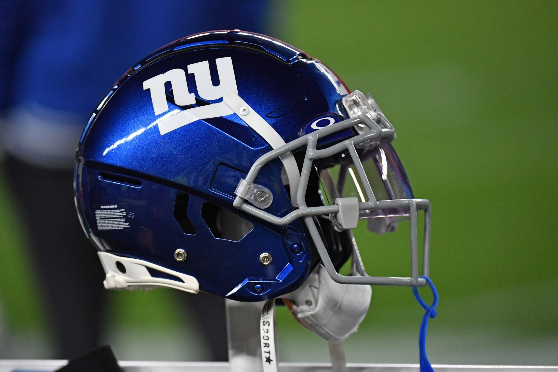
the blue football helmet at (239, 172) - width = 251 mm
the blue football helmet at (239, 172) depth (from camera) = 614 mm
